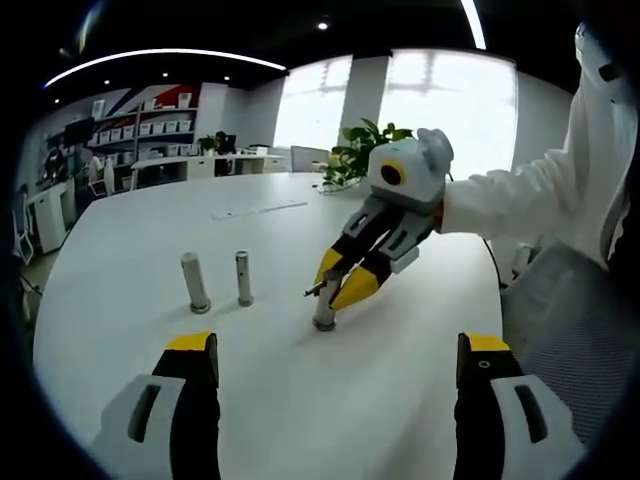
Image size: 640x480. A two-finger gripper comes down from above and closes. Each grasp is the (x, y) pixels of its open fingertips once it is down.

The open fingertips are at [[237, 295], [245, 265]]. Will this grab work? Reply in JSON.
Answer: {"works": true}

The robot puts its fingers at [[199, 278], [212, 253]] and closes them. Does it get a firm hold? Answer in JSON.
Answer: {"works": false, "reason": "misses"}

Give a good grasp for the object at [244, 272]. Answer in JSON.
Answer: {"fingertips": [[234, 287], [251, 270]]}

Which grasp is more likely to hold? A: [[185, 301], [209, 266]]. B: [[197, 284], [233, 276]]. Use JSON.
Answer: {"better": "A", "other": "finger_hits_object"}

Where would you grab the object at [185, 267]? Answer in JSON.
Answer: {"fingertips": [[176, 286], [211, 278]]}

